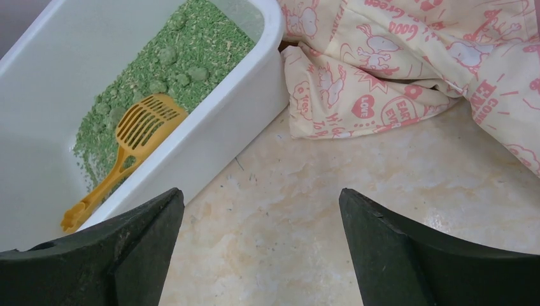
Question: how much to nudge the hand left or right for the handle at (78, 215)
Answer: 27.1 cm to the left.

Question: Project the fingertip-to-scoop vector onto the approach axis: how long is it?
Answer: 22.2 cm.

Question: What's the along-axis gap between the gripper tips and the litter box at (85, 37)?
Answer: 31.2 cm.

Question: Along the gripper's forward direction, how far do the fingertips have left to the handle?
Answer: 10.6 cm.

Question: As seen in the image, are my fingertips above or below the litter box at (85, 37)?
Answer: Below.

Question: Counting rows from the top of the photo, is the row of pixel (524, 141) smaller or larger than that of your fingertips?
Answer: Smaller.

